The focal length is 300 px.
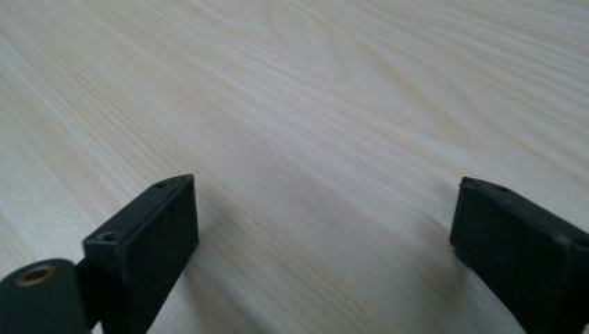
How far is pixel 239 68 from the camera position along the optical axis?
0.446 ft

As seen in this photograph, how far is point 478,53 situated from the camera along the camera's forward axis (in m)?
0.141

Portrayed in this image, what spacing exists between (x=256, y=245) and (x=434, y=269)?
0.057 m

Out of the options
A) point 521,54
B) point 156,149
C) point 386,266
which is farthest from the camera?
point 521,54

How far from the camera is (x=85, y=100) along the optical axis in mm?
127

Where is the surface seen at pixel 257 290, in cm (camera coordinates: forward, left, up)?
(9.1, 1.1, -3.7)

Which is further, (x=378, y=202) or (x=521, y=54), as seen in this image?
(x=521, y=54)

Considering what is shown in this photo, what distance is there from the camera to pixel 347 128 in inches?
4.73

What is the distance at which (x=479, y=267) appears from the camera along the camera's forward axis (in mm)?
75

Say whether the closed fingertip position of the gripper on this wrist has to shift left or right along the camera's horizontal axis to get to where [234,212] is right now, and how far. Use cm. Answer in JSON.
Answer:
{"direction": "left", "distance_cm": 2.9}

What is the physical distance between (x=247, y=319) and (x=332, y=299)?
0.084 ft

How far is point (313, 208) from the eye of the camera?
0.104 meters

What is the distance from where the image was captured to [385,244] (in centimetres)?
9.8

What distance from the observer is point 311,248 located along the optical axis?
97mm

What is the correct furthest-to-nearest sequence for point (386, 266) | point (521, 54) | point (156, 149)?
point (521, 54) > point (156, 149) > point (386, 266)

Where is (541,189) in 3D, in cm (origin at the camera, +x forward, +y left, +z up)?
(10.8, -8.9, -0.8)

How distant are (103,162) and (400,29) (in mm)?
146

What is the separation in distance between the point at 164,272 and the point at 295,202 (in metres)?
0.048

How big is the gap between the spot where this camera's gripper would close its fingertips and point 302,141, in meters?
0.018

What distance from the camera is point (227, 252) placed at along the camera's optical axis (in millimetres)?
97

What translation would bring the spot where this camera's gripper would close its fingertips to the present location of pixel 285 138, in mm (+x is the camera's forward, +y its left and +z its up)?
(5, 12, 18)

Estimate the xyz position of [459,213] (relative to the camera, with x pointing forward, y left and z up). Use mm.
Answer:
(82, -45, -13)

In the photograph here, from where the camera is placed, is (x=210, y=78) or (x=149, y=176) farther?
(x=210, y=78)

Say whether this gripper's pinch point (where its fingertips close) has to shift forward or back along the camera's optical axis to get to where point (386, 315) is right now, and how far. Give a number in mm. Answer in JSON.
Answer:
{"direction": "back", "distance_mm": 24}

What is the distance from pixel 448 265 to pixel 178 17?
6.45 inches

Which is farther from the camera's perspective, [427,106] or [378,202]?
[427,106]

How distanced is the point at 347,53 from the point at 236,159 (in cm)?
7.4
